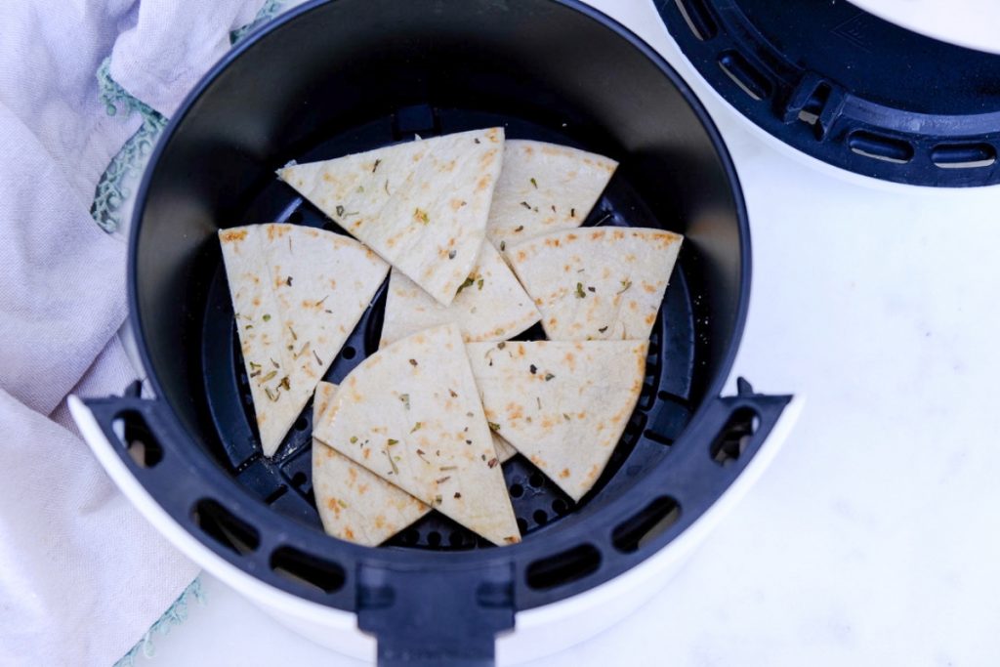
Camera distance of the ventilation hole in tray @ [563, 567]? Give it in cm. 45.3 centimetres.
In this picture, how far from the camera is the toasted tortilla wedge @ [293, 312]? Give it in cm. 53.6 centimetres.
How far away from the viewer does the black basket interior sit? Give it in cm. 53.6 centimetres.
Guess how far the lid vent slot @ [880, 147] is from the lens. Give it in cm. 54.6 centimetres.
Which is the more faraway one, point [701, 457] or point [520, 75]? Point [520, 75].
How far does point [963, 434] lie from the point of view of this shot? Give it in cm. 56.6 centimetres.
